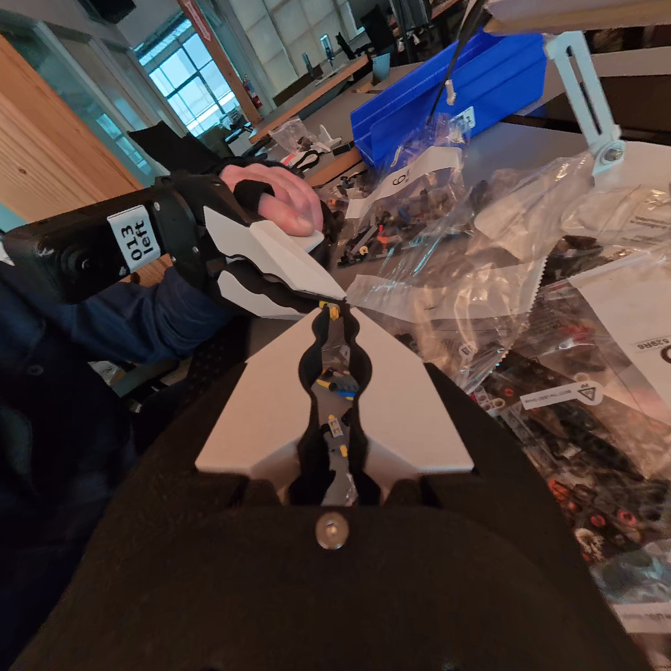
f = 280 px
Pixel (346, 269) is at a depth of 41.0 cm.
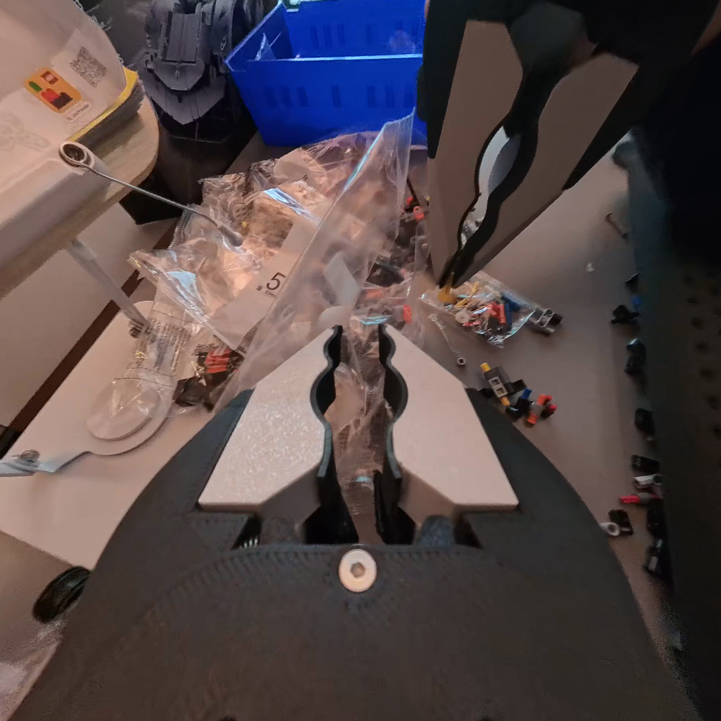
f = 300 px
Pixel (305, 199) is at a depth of 32.7 cm.
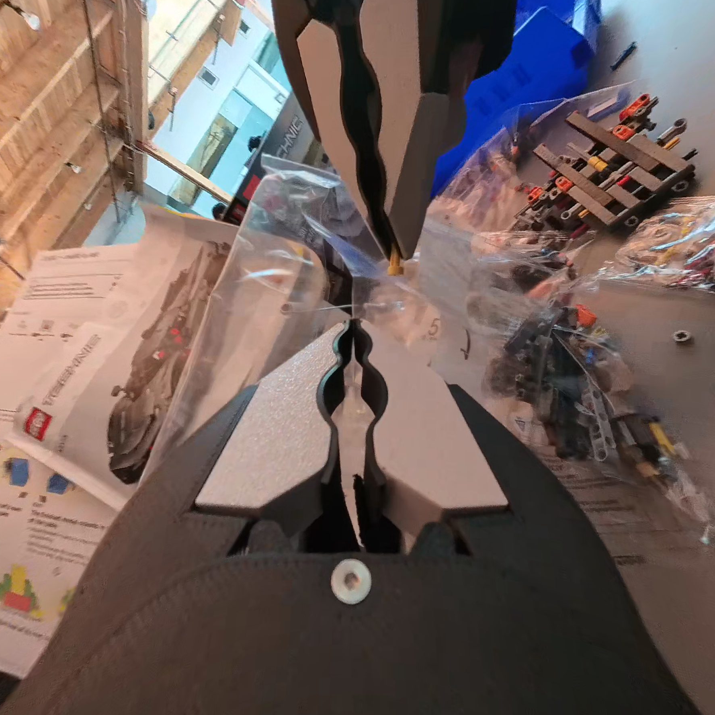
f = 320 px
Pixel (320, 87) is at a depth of 14.2 cm.
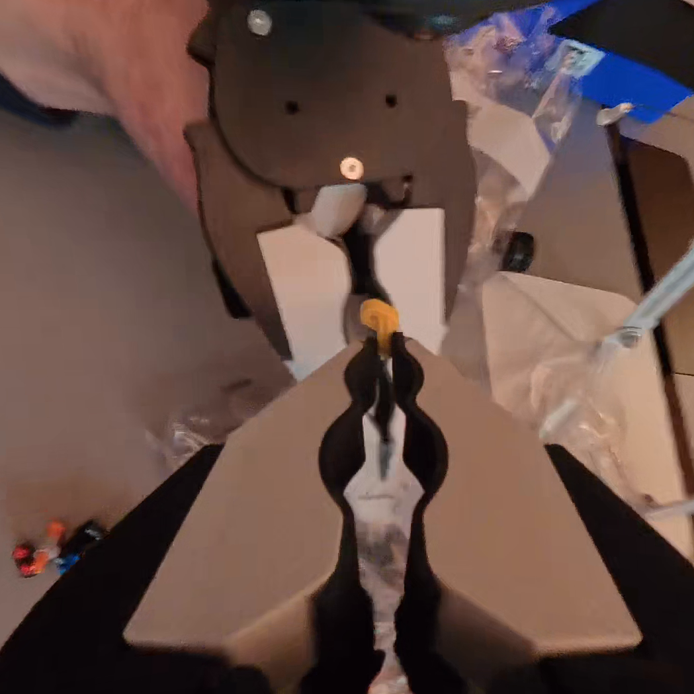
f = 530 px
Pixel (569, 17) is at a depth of 43.0 cm.
